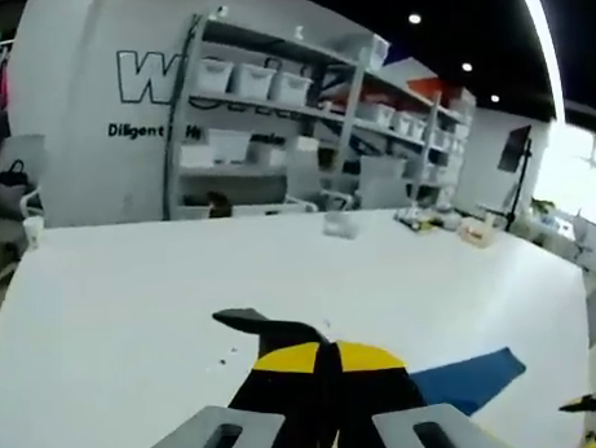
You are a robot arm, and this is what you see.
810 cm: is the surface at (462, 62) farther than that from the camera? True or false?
false
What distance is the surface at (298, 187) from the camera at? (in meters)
I'd estimate 2.159 m.
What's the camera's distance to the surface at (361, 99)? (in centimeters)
Close to 319.7 cm.
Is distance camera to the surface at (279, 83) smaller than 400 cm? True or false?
true
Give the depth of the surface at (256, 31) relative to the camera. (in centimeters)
Roughly 168.6 cm.
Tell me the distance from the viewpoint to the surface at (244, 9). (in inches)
Looks like 79.3 in.
